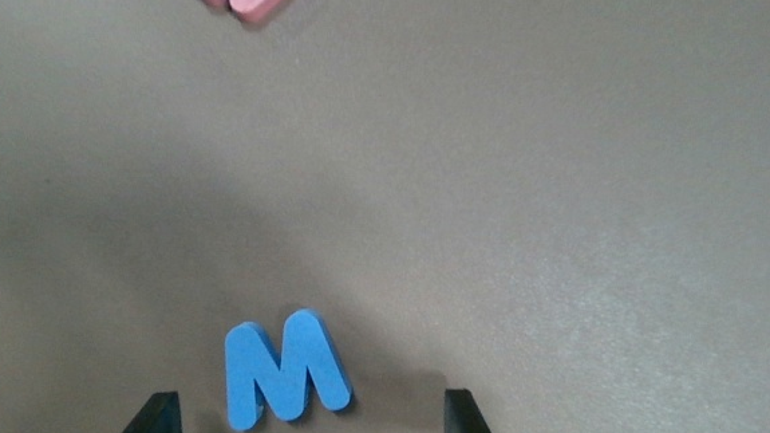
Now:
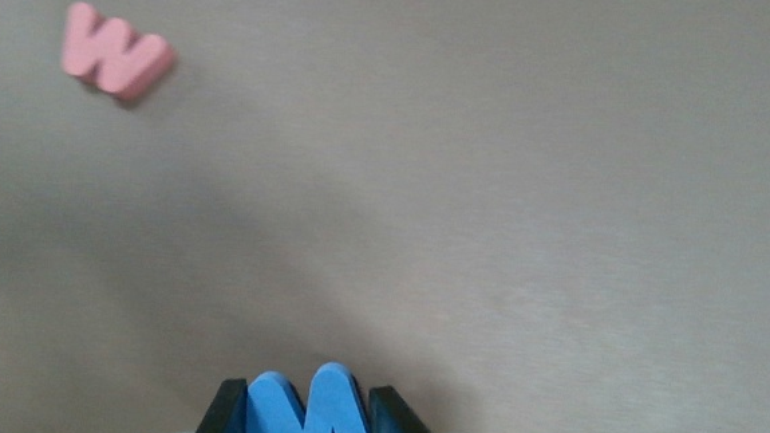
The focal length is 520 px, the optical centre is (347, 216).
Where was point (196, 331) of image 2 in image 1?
[324, 248]
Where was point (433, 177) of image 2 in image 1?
[560, 101]
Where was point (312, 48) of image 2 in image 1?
out of view
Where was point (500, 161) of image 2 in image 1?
[628, 86]
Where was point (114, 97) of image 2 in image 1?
[240, 18]
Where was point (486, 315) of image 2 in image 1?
[614, 236]
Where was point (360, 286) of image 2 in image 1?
[488, 206]
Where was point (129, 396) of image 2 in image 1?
[257, 309]
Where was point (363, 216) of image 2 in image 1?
[491, 138]
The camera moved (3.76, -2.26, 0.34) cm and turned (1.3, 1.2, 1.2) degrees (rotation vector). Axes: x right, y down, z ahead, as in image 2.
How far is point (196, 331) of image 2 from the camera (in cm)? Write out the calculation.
Match in image 1: (324, 248)
Lens distortion: small
Without the rotation = (324, 248) rotated by (-1.3, -1.2, -1.2) degrees = (314, 260)
Shift in x = 314 - 196 = 118 px
Pixels from centre = 314 - 347 = -33 px
Depth = (focal length * move right - pixels from centre * move ahead) / shift = (520 * 3.76 - (-33) * 0.34) / 118 = (1955.2 - (-11.22)) / 118 = 1966.42 / 118 = 16.7 cm
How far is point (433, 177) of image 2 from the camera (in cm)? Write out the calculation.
Match in image 1: (560, 101)
Lens distortion: small
Without the rotation = (560, 101) rotated by (-1.3, -1.2, -1.2) degrees = (544, 110)
Shift in x = 544 - 433 = 111 px
Pixels from centre = 544 - 347 = 197 px
Depth = (focal length * move right - pixels from centre * move ahead) / shift = (520 * 3.76 - 197 * 0.34) / 111 = (1955.2 - 66.98) / 111 = 1888.22 / 111 = 17.0 cm
